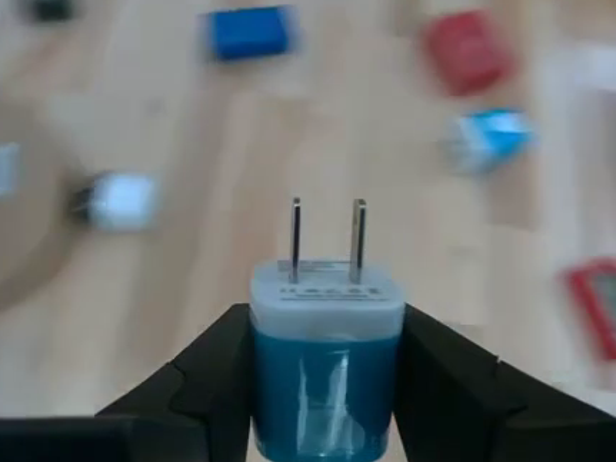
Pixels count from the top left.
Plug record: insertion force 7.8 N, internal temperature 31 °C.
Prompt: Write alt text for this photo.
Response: A black gripper holds a blue and white plug with two metal prongs above a blurry wooden surface with scattered items.

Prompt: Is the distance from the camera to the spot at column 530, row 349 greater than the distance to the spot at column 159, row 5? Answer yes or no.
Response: No

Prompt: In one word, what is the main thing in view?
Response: Plug

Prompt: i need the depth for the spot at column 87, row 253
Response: About 27.7 cm

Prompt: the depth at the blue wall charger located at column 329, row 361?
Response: About 8.4 cm

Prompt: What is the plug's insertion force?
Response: 7.8 N

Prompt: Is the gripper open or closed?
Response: The gripper is closed around an object.

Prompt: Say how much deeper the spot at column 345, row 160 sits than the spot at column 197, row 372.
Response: About 26.0 cm

